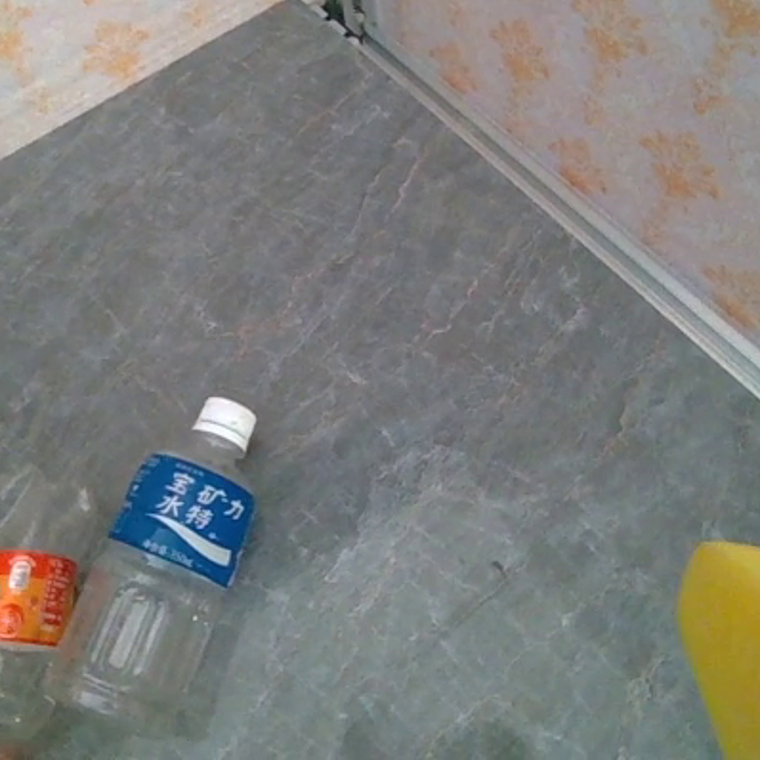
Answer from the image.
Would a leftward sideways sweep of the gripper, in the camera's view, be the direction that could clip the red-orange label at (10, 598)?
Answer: yes
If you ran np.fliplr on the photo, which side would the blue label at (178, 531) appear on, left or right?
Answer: right
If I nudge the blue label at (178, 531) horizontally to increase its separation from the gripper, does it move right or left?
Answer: left
